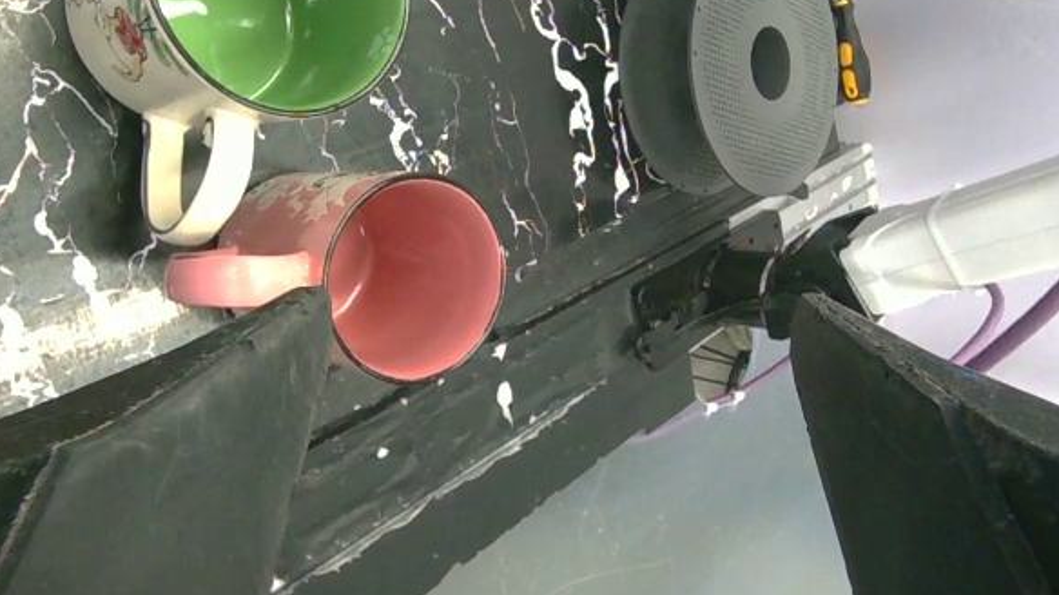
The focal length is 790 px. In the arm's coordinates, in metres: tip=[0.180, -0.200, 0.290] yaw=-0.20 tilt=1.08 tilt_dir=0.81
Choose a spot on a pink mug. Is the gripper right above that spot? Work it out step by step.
Pink mug: pixel (414, 278)
Where the gripper would land: (206, 253)
Error right in the image ≈ 0.111 m
Error up in the image ≈ -0.020 m
Image right, in the arm's axes = (cos(yaw), sin(yaw)) = (cos(-0.20), sin(-0.20)) = (0.980, -0.199)
Image up, in the arm's axes = (-sin(yaw), cos(yaw)) = (0.199, 0.980)
Move = error right × image right + error up × image up = 0.111 × (0.980, -0.199) + (-0.020) × (0.199, 0.980) = (0.105, -0.042) m
New position = tip + move = (0.180, -0.200) + (0.105, -0.042) = (0.285, -0.242) m
Distance to move = √(0.105² + (-0.042)²) = 0.113 m
Lined up (within 0.02 m)? 0.113 ≥ 0.02, so no
